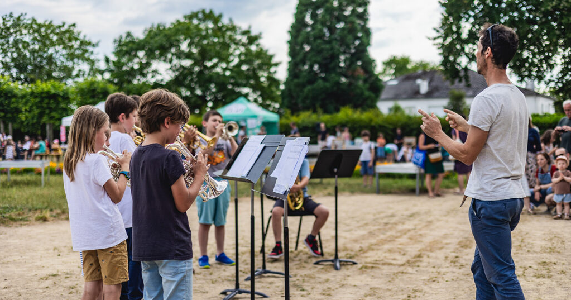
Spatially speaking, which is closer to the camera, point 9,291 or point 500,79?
point 500,79

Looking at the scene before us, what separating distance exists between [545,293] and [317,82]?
35.1 metres

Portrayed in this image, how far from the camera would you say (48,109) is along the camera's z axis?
13809 millimetres

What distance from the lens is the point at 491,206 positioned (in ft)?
8.89

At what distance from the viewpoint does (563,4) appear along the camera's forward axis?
9.46 meters

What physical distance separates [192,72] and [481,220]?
102ft

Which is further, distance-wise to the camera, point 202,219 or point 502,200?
point 202,219

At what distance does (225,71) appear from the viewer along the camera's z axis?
107 ft

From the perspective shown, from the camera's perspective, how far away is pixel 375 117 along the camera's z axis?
929 inches

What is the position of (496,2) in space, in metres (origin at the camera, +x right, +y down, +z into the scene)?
(4.99, -3.48, 10.72)

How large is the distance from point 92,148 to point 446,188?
1161 cm

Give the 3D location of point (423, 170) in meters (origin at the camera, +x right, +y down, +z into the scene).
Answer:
(3.59, 0.52, 11.77)

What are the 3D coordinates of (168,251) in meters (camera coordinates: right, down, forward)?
(-0.68, 0.59, 2.65)

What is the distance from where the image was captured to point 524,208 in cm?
909

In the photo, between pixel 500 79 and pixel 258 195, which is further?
pixel 258 195

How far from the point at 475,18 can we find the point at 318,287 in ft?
31.0

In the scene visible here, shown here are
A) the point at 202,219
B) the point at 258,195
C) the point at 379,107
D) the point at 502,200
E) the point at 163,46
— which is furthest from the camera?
the point at 379,107

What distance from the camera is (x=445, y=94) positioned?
47.1m

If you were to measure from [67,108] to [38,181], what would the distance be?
345 centimetres

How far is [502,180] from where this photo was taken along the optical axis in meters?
2.73

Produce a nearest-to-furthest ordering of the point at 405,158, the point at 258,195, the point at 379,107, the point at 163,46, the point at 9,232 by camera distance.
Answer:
the point at 9,232
the point at 258,195
the point at 405,158
the point at 163,46
the point at 379,107

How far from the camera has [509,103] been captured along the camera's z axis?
2759 mm

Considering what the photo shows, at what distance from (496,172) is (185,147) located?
77.5 inches
